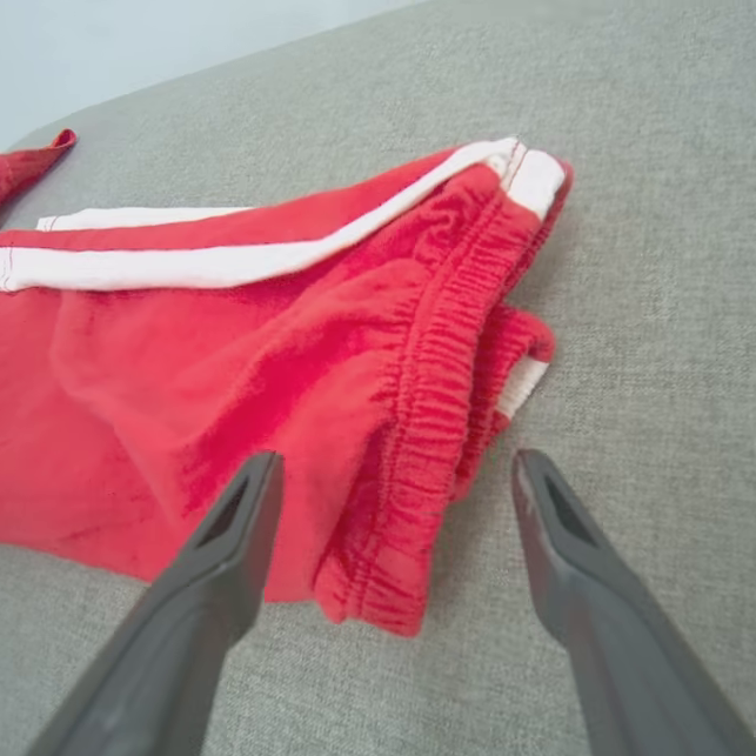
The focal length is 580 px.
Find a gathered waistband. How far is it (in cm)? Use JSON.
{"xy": [415, 397], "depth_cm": 12.9}
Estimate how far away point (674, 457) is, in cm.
13.6
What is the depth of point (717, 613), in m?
0.119
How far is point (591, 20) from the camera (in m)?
0.242
